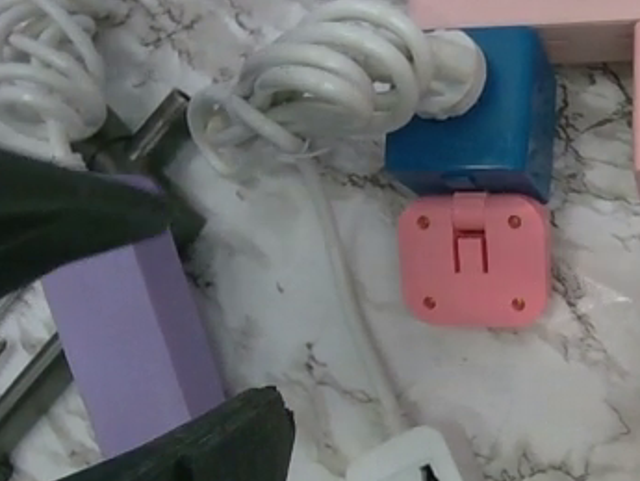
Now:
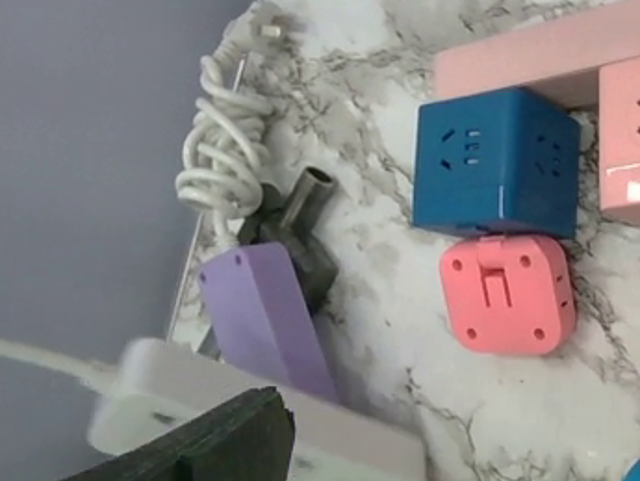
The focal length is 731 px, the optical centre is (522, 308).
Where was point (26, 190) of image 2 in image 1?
out of view
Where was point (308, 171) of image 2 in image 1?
[178, 94]
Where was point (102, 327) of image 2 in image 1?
out of view
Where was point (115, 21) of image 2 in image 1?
out of view
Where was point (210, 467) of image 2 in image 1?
on the gripper
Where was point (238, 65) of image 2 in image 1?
out of view
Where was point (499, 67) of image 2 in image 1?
[497, 4]
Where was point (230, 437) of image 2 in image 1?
on the gripper
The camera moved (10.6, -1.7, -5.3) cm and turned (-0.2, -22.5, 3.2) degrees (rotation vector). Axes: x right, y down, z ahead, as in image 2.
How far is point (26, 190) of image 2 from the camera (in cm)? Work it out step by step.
Same point in image 1: out of view, so can't triangulate
Depth by eye ≈ 51.5 cm
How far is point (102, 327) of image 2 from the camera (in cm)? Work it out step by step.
Same point in image 1: out of view, so can't triangulate
Depth by eye ≈ 59.3 cm
